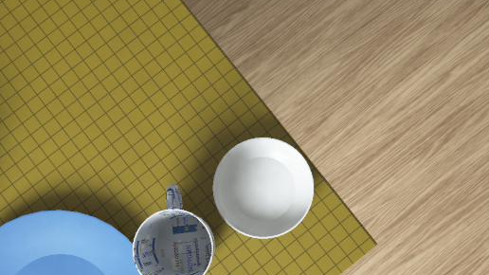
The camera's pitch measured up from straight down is 8 degrees.
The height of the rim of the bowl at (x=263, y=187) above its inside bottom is 1 inch.
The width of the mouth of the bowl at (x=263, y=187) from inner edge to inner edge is 5 inches.
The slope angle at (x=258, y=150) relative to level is 36 degrees.
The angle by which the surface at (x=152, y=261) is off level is 85 degrees.
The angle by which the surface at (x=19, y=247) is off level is 22 degrees.
